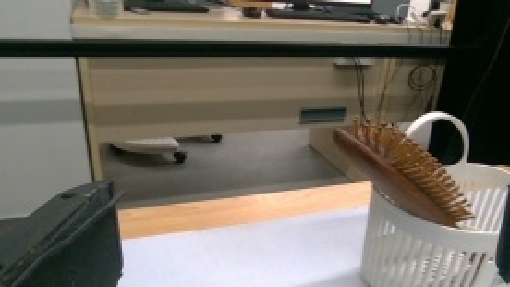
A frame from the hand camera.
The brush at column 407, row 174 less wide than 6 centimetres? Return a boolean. True
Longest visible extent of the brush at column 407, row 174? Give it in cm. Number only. 11.0
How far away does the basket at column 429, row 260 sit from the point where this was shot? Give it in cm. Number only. 31.5
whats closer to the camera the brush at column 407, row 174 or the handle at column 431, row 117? brush
